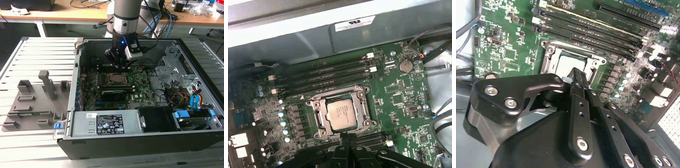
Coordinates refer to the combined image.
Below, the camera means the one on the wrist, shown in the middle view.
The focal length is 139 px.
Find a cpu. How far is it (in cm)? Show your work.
Location: (340, 114)
Edges: (327, 118), (354, 111)
Size in the image = √((354 − 327)² + (118 − 111)²) = 28 px
Physical size ≈ 4.4 cm
Depth = focal length × physical size / size in the image = 139 × 4.4 / 28 = 21.8 cm
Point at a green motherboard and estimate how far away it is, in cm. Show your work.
Location: (399, 94)
Edges: (238, 128), (428, 102)
Size in the image = √((428 − 238)² + (128 − 102)²) = 192 px
Physical size ≈ 30.8 cm
Depth = focal length × physical size / size in the image = 139 × 30.8 / 192 = 22.3 cm
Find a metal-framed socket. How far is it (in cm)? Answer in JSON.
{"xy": [362, 94], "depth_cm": 21.5}
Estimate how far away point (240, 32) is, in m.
0.068
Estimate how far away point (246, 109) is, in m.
0.222
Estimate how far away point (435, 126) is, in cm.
23.7
